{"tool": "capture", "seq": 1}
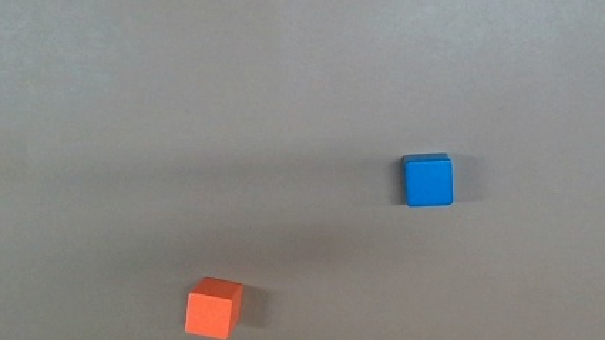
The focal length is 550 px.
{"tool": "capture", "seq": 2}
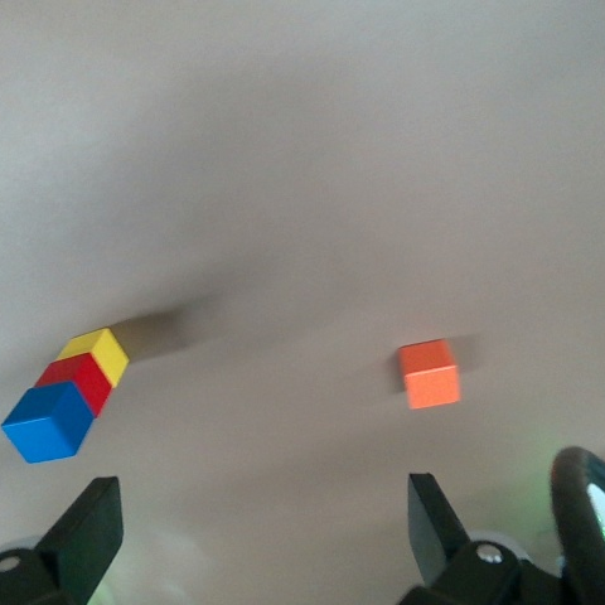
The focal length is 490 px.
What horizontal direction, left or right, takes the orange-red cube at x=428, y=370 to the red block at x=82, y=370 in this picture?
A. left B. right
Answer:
A
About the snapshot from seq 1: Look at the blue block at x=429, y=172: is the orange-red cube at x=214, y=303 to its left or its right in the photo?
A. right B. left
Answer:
B
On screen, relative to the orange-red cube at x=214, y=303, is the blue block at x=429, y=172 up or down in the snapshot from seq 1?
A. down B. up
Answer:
B
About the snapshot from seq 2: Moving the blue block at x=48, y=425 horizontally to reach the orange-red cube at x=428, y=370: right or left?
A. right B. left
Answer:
A
